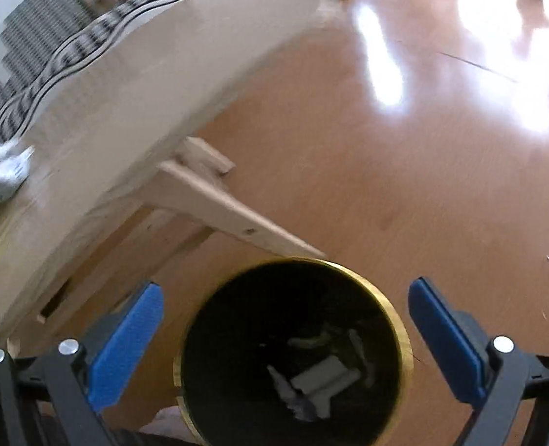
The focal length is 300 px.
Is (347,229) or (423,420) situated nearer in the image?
(423,420)

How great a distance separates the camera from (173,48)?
333mm

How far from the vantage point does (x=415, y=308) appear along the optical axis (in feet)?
0.325

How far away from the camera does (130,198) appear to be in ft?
0.673

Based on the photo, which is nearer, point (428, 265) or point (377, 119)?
point (428, 265)

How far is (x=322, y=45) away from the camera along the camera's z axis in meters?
1.024

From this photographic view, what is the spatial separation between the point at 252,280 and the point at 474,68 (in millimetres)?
933

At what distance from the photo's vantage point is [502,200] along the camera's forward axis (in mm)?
504

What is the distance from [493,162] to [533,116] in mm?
241

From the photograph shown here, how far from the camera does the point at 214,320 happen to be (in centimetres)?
33.6

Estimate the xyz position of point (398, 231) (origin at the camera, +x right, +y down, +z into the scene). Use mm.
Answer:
(248, 20, 568)

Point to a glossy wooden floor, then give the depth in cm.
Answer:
(456, 183), 56.6 cm

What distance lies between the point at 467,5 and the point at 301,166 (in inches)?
47.06

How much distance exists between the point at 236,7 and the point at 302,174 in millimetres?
444

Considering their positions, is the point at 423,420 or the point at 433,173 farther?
the point at 433,173

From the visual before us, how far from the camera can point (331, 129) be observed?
770mm

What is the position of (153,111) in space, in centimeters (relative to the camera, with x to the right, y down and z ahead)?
(-10.8, -9.7, 23.9)

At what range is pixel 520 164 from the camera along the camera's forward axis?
1.696ft

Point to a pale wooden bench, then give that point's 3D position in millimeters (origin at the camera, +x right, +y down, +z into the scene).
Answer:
[167,75], at (-115, -154, 278)
